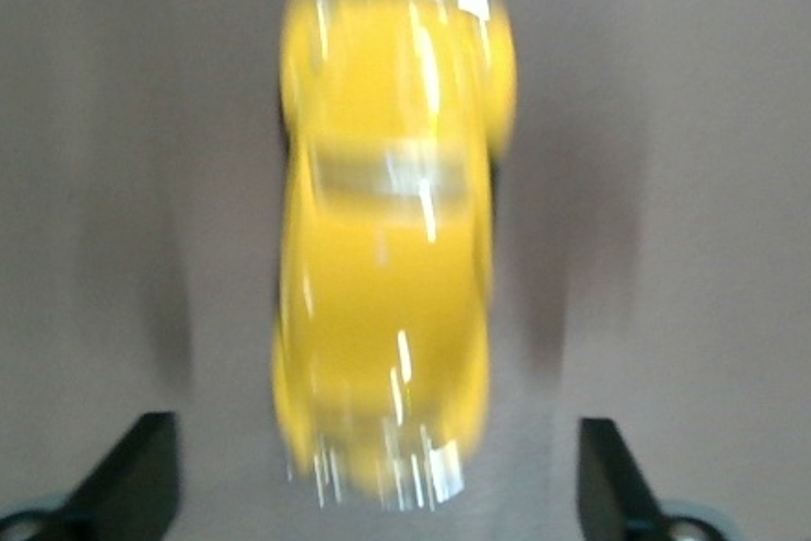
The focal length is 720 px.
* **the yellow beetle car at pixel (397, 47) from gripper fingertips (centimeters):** 8.9
